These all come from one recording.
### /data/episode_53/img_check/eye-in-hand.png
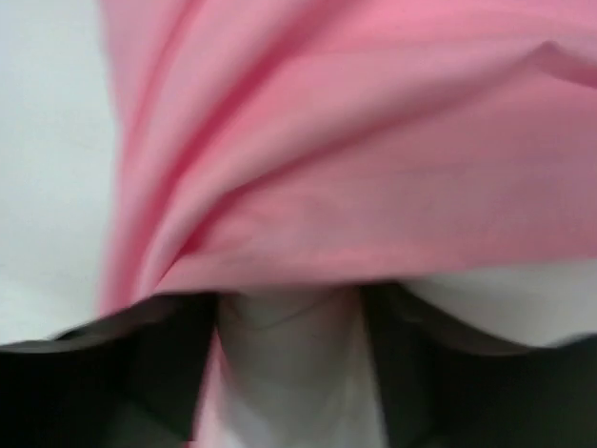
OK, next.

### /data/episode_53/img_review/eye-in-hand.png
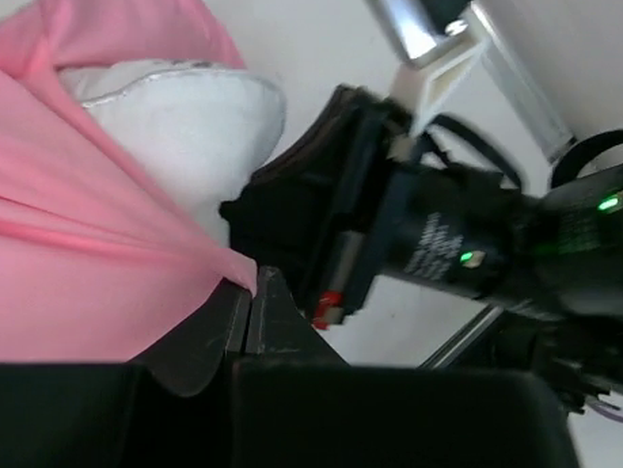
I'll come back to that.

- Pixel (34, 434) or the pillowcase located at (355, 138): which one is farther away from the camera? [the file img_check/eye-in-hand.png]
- the pillowcase located at (355, 138)
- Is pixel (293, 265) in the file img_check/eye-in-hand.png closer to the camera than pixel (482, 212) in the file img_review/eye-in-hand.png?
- yep
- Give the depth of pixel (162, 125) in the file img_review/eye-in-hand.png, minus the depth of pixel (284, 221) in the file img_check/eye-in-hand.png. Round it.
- 12 cm
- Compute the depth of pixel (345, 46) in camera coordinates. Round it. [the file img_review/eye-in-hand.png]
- 59 cm
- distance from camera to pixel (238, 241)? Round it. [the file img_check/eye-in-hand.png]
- 12 cm
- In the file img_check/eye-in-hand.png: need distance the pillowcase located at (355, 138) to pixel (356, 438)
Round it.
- 10 cm
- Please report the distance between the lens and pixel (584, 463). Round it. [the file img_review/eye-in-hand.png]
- 63 cm
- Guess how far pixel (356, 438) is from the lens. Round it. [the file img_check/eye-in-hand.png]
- 13 cm
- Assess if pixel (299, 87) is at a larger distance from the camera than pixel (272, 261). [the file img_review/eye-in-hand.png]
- yep
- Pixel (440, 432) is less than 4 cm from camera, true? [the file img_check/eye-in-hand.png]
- nope
